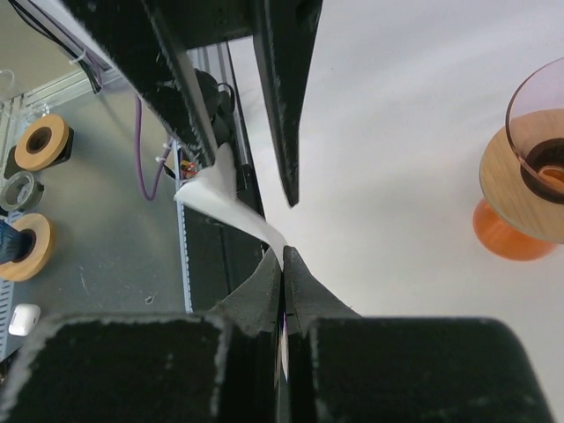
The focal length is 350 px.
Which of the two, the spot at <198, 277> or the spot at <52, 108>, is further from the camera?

The spot at <52, 108>

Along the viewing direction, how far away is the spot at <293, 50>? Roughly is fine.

Approx. 11 cm

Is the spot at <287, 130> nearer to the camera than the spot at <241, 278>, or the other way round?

The spot at <287, 130>

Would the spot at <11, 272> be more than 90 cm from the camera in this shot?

Nope

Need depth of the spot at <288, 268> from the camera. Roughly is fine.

Approx. 11 cm

